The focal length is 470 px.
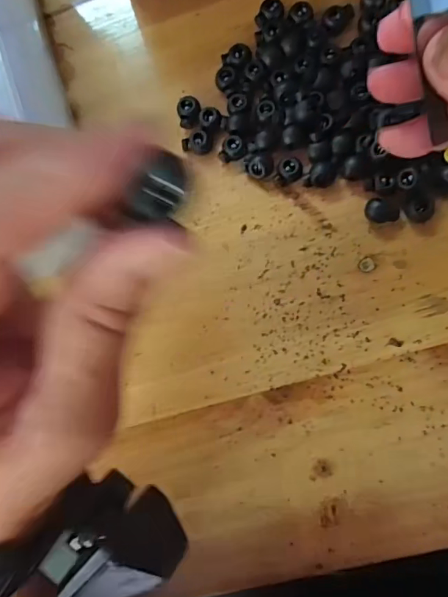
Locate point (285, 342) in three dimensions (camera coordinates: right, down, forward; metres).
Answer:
(0.037, 0.027, 0.285)

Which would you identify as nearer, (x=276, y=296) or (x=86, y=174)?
(x=86, y=174)

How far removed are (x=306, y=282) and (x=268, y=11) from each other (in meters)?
0.176

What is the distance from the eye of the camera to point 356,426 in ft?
0.893

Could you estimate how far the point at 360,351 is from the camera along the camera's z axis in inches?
10.92

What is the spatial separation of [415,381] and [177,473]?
0.151m

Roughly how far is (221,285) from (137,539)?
0.514ft

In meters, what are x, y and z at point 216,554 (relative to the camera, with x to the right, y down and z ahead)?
(-0.004, 0.150, 0.275)

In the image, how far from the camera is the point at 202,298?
0.294 m

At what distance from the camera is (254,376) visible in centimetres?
28.4

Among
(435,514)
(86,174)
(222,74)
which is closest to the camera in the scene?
(86,174)

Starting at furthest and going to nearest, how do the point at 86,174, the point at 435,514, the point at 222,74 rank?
the point at 222,74, the point at 435,514, the point at 86,174

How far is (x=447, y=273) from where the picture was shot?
0.275 meters

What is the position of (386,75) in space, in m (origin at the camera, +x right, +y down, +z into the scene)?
(0.060, -0.083, 0.174)

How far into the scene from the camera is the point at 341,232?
0.942 feet

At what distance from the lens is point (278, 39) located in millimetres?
296

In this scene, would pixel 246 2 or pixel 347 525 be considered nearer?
pixel 347 525

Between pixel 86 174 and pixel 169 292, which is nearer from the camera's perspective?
pixel 86 174

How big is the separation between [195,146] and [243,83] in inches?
1.99

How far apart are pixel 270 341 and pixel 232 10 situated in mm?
222

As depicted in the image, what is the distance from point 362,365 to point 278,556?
0.395 feet

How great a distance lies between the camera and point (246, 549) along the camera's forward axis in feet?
0.899

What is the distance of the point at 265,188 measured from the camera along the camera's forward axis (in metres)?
0.297
